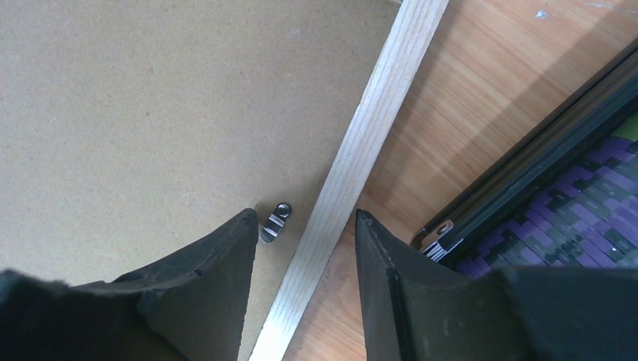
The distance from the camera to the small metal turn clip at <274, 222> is 6.1 inches.
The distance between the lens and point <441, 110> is 5.4 inches.
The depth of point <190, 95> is 6.0 inches.
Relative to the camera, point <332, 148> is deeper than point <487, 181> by 1.1 inches.
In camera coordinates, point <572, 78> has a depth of 4.9 inches.
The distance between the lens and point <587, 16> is 4.7 inches.
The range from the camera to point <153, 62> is 5.9 inches.
